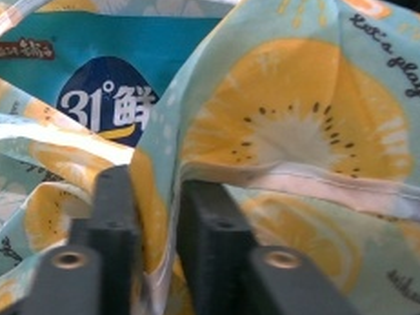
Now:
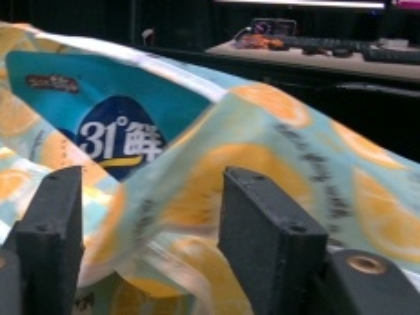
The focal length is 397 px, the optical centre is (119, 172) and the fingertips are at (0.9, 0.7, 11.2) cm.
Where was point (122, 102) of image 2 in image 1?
[108, 64]
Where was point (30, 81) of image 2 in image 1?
out of view
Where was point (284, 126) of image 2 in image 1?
[360, 16]
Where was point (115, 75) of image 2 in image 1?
[97, 31]
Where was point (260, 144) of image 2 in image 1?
[329, 41]
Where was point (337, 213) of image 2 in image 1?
out of view
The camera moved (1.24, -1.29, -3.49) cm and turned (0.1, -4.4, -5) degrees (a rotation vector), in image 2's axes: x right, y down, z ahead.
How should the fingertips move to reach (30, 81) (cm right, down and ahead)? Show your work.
Match in image 1: out of view, so can't triangulate
Depth by eye ~ 26.9 cm
Right of the camera = (x - centre x) * depth / focal length = (30 - 119) * 26.9 / 397 = -6.0 cm
Down from the camera = (y - centre y) * depth / focal length = (81 - 172) * 26.9 / 397 = -6.2 cm
From the fingertips = (right, down, depth) - fingertips = (-6.0, -6.2, 26.9) - (0.9, 0.7, 11.2) = (-6.9, -6.9, 15.7) cm
Between the fingers? no
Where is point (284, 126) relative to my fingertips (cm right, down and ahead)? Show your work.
Match in image 1: (360, 16)
Lens distortion: small
Without the rotation = (360, 16) rotated by (-0.1, 4.4, 5) degrees = (417, 33)
Shift in x = 417 - 284 = 133 px
Pixels from centre = 417 - 119 = 298 px
Depth = (focal length * move right - pixels from centre * move ahead) / shift = (397 * 1.24 - 298 * (-3.49)) / 133 = (492.28 - (-1040.02)) / 133 = 1532.3 / 133 = 11.5 cm
Right of the camera = (x - centre x) * depth / focal length = (284 - 119) * 11.5 / 397 = 4.8 cm
Down from the camera = (y - centre y) * depth / focal length = (126 - 172) * 11.5 / 397 = -1.3 cm
From the fingertips = (right, down, depth) - fingertips = (4.8, -1.3, 11.5) - (0.9, 0.7, 11.2) = (3.9, -2.0, 0.3) cm
Between the fingers? no
